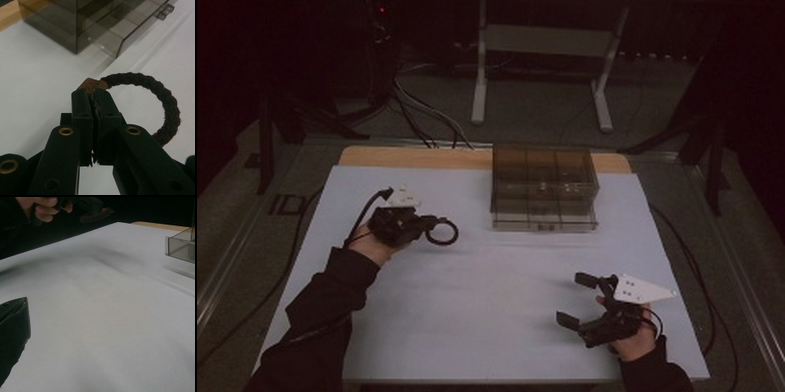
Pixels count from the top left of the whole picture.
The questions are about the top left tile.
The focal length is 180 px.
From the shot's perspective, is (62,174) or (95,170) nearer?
(62,174)

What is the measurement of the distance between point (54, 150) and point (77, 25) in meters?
0.209

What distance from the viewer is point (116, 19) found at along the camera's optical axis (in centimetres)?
31.7

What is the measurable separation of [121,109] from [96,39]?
3.97 inches

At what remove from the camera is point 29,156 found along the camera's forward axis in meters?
0.189

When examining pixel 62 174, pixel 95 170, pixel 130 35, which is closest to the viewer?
pixel 62 174

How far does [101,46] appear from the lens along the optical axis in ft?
0.797

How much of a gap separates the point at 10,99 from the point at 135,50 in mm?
206

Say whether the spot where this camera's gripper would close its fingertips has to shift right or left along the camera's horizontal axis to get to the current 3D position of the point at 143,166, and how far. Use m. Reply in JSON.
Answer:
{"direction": "right", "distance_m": 0.021}

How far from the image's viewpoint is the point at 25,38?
0.287 m

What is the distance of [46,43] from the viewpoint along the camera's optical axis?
0.938ft

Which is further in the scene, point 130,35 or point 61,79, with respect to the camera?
point 61,79

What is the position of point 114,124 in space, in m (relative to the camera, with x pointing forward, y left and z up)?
(0.080, -0.007, -0.012)

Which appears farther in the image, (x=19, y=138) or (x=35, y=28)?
(x=35, y=28)

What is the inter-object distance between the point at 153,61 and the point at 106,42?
94mm

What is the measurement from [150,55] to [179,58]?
4.5 centimetres

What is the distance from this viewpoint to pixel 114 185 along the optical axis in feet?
0.610

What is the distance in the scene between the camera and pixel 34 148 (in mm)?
195

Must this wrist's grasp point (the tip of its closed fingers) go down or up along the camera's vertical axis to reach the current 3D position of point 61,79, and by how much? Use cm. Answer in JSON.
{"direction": "up", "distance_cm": 3.4}

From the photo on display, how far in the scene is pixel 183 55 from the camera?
0.987 ft

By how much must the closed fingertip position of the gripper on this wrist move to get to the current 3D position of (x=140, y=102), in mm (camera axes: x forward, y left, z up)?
(131, -62, 1)

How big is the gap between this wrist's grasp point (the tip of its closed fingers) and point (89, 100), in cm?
1.3

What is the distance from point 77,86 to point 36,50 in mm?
97

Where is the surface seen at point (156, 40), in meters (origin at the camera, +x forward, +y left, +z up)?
(0.314, -0.098, 0.096)

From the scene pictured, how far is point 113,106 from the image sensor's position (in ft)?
0.287

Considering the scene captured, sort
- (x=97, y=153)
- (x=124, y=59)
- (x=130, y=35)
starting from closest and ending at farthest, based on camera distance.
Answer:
(x=97, y=153) < (x=130, y=35) < (x=124, y=59)

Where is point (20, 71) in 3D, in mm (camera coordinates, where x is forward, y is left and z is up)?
(250, 114, 38)
